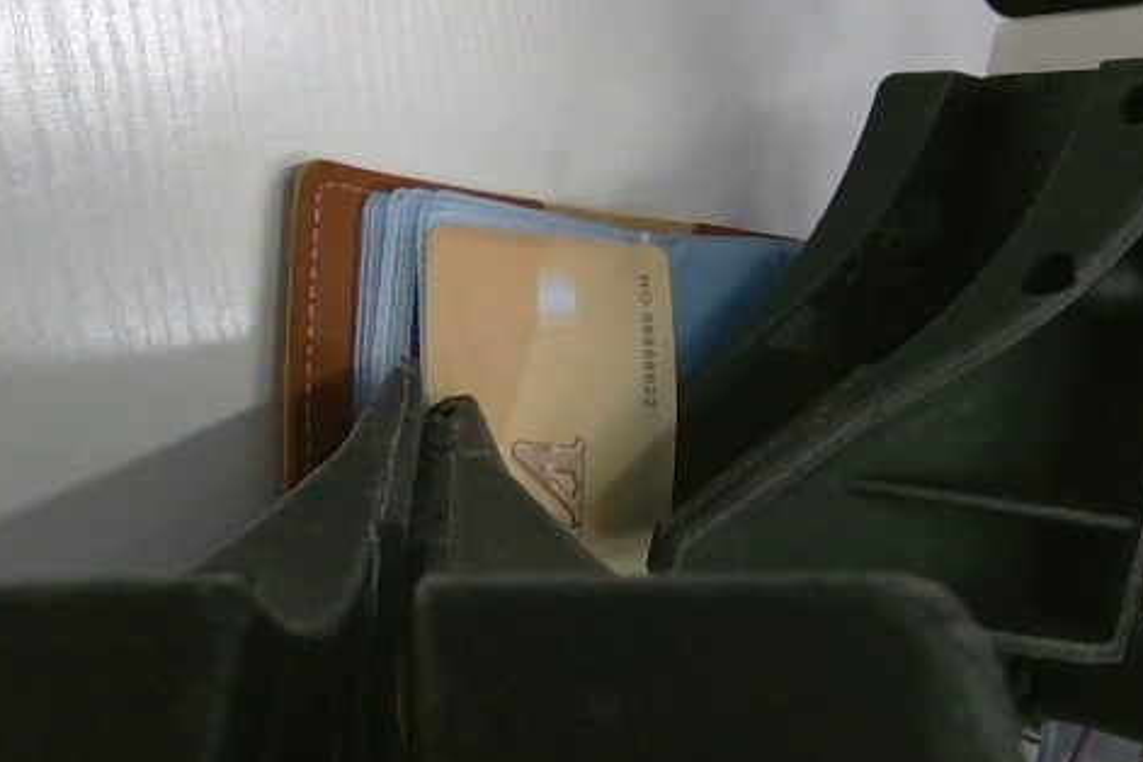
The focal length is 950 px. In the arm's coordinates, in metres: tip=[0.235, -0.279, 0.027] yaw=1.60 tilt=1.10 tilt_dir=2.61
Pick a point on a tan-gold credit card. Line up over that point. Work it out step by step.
Tan-gold credit card: pixel (544, 328)
Spot straight below the gripper: (380, 408)
Offset right in the picture ≈ 0.022 m
Offset up in the picture ≈ 0.012 m
Picture right, in the arm's axes = (cos(yaw), sin(yaw)) = (cos(1.60), sin(1.60)) = (-0.029, 1.000)
Picture up, in the arm's axes = (-sin(yaw), cos(yaw)) = (-1.000, -0.029)
Move = offset right * picture right + offset up * picture up = 0.022 * (-0.029, 1.000) + 0.012 * (-1.000, -0.029) = (-0.013, 0.022) m
New position = tip + move = (0.235, -0.279) + (-0.013, 0.022) = (0.222, -0.257) m
Length of the move = sqrt((-0.013)^2 + 0.022^2) = 0.026 m
Lined up before the move (within 0.02 m)? 0.026 >= 0.02, so no
